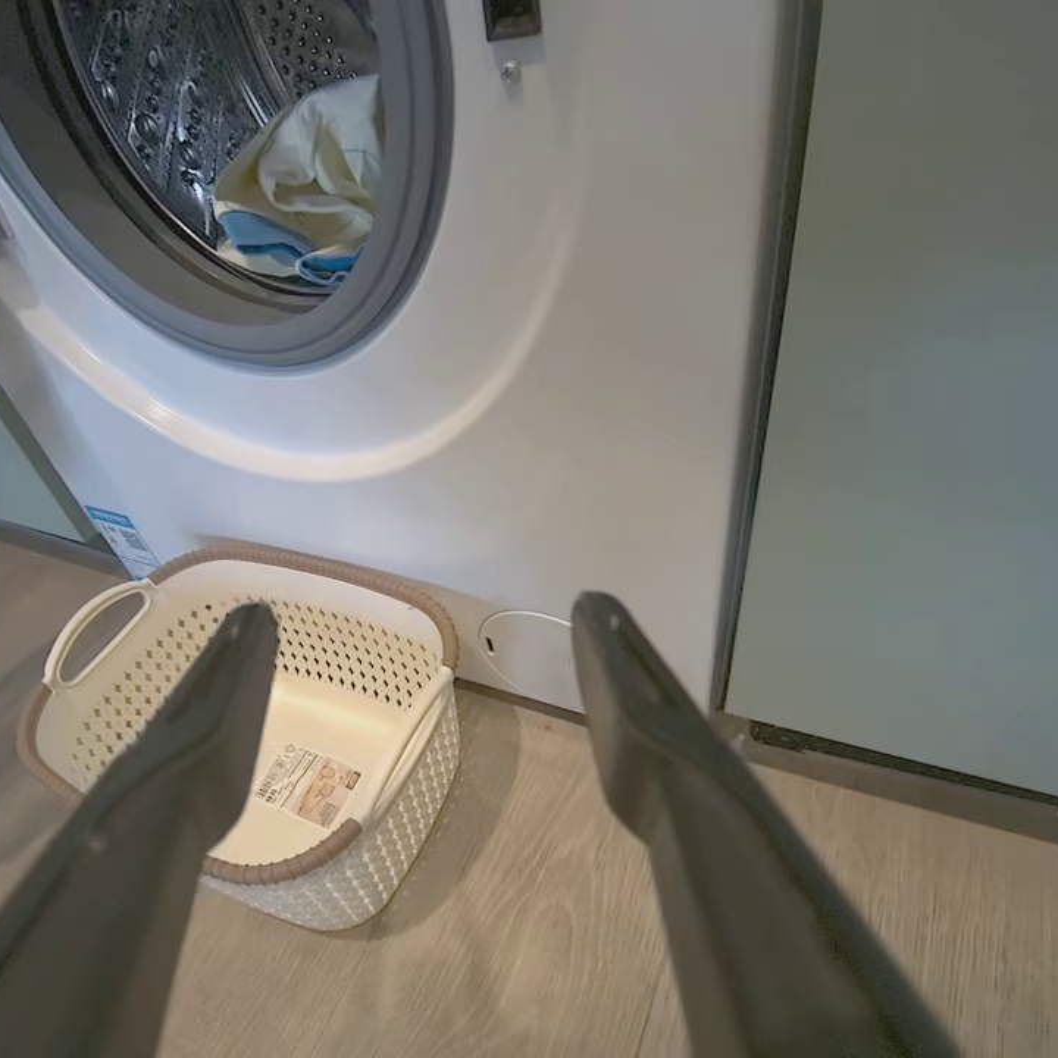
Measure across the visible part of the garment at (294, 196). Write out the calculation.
Actual size ≈ 13.3 cm
Endpoints: (282, 275), (311, 92)
Size in the image = √((311 - 282)² + (275 - 92)²) = 185 px
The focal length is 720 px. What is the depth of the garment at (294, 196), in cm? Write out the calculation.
Distance = focal length × actual size / size in the image = 720 × 13.3 / 185 = 51.8 cm
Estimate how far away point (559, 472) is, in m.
0.382
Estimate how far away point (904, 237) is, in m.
0.237
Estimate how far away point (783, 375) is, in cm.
28.9
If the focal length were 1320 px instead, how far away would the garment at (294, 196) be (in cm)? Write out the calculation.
Distance = focal length × actual size / size in the image = 1320 × 13.3 / 185 = 94.9 cm
